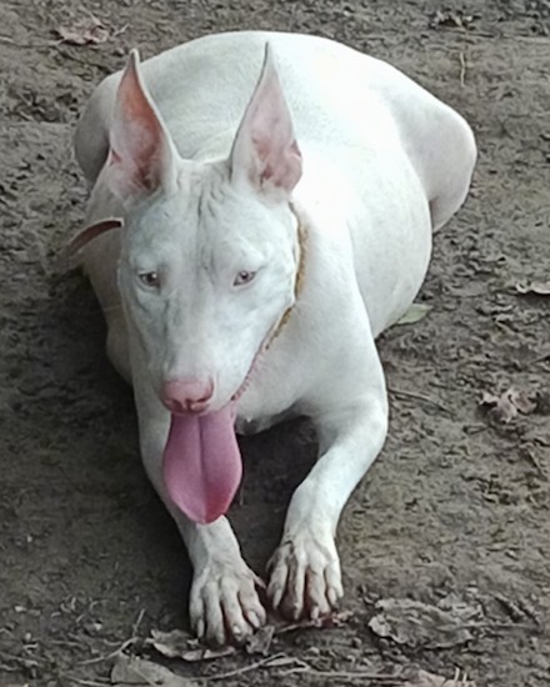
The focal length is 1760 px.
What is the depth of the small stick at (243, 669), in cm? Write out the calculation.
Edge pixels: (208, 680), (286, 655)
Actual size ≈ 16.7 cm
Apparent size = √((286 - 208)² + (680 - 655)²) = 82 px
Depth = focal length × actual size / apparent size = 1760 × 16.7 / 82 = 358.4 cm
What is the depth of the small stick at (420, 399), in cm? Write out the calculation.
Edge pixels: (387, 390), (452, 409)
Actual size ≈ 16.8 cm
Apparent size = √((452 - 387)² + (409 - 390)²) = 68 px
Depth = focal length × actual size / apparent size = 1760 × 16.8 / 68 = 434.8 cm
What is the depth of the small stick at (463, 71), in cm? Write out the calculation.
Edge pixels: (462, 51), (463, 86)
Actual size ≈ 12.3 cm
Apparent size = √((463 - 462)² + (86 - 51)²) = 35 px
Depth = focal length × actual size / apparent size = 1760 × 12.3 / 35 = 618.5 cm
